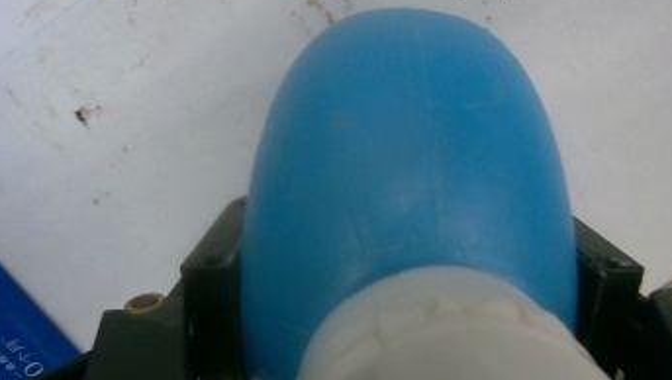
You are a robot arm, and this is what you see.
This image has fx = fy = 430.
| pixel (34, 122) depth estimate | 0.213 m |
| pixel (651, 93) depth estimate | 0.216 m |
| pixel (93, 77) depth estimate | 0.209 m |
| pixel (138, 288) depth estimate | 0.230 m |
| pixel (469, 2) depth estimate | 0.206 m |
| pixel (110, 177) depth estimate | 0.219 m |
